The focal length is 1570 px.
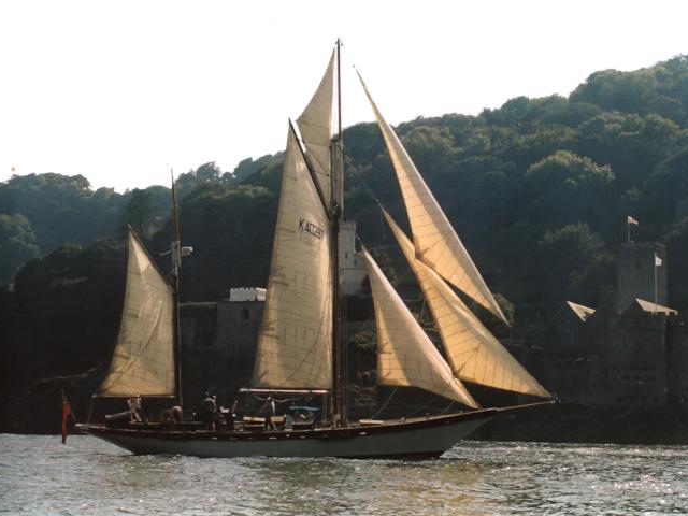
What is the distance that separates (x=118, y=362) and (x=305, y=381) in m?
10.4

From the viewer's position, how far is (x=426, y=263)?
216ft

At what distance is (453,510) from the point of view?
161 feet

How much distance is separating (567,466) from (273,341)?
46.0 feet

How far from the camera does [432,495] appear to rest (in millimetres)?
53137

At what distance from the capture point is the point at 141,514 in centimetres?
4848

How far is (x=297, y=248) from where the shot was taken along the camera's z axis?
2748 inches

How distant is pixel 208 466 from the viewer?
65.9 meters

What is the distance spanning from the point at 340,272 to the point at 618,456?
17.0 metres

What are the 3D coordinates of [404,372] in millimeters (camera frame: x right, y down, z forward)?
(2591, 4884, 67198)

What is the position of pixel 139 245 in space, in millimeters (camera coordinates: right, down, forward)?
(-9923, -599, 76276)

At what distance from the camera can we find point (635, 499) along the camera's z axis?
5404cm

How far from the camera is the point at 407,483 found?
56.8m

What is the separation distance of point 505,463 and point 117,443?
1871 centimetres

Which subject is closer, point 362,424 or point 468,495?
point 468,495

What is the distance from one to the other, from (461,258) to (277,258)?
8935 millimetres

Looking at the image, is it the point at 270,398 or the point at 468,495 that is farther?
the point at 270,398

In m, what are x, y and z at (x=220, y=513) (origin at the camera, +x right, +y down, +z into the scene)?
(-3.80, 7.87, 48.55)

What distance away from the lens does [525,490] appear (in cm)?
5571

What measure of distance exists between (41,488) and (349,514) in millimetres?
14859

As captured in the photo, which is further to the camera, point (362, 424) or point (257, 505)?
point (362, 424)
